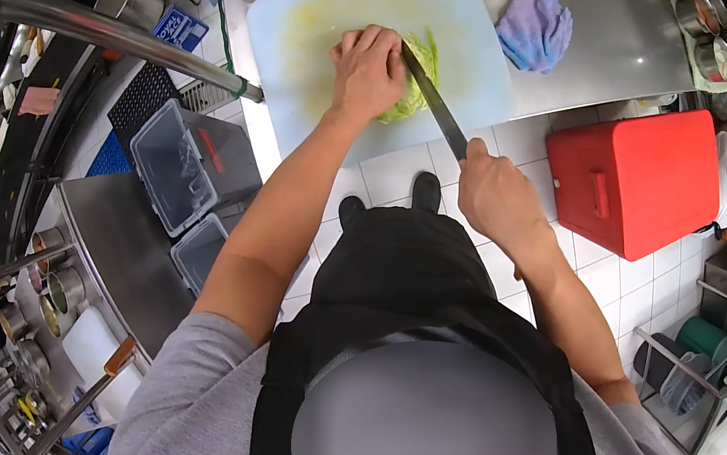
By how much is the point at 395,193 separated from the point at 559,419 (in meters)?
1.218

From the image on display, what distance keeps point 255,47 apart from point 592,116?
4.884 feet

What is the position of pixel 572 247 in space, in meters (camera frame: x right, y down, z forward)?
(1.048, 0.106, 1.360)

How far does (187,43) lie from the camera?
1.229 metres

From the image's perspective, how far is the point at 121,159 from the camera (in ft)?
4.692

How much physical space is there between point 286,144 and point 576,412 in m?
0.504

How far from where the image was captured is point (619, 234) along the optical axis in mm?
814

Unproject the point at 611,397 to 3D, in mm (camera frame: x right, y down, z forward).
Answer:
(239, 175, 211)

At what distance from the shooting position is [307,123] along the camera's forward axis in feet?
1.580

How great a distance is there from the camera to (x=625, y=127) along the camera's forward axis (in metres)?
0.716

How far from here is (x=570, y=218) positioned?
115.8 centimetres

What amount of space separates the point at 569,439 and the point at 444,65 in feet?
1.593

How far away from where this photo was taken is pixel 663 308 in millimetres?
1361

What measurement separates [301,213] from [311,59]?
27.5 centimetres

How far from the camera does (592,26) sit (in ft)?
1.386

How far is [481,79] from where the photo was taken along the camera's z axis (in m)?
0.440

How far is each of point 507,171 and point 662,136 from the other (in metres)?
1.003

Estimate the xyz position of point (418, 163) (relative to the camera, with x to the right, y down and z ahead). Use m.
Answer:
(0.222, -0.262, 1.277)
